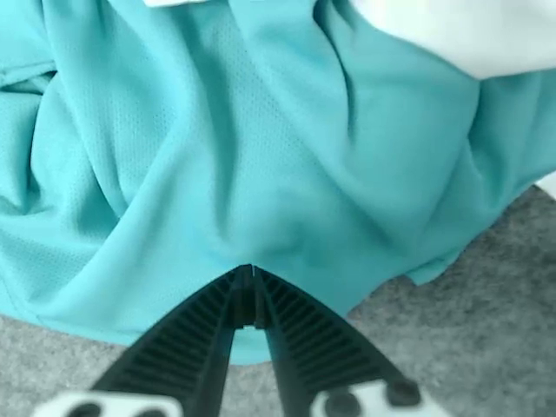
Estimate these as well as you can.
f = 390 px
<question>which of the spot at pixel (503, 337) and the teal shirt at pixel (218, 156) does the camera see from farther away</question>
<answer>The spot at pixel (503, 337).</answer>
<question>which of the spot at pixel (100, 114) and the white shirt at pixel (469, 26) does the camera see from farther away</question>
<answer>The spot at pixel (100, 114).</answer>
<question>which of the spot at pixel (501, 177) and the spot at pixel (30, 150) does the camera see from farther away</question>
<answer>The spot at pixel (30, 150).</answer>
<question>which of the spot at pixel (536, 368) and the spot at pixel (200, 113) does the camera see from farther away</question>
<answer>The spot at pixel (536, 368).</answer>
